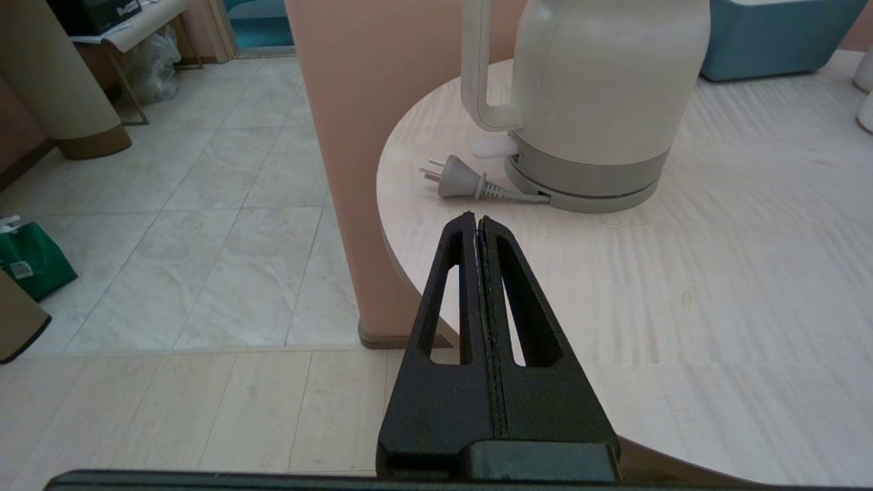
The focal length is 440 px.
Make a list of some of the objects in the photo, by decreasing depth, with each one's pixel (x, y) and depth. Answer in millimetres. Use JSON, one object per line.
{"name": "clear plastic bag", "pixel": [149, 69], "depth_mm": 1944}
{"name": "green bag", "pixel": [28, 255], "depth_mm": 1239}
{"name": "white cup", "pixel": [863, 77], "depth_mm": 479}
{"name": "blue plastic bin", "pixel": [748, 39], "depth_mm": 474}
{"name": "white cup", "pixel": [865, 116], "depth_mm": 430}
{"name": "white electric kettle", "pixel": [601, 90], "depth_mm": 294}
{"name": "white side table", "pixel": [721, 321], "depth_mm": 275}

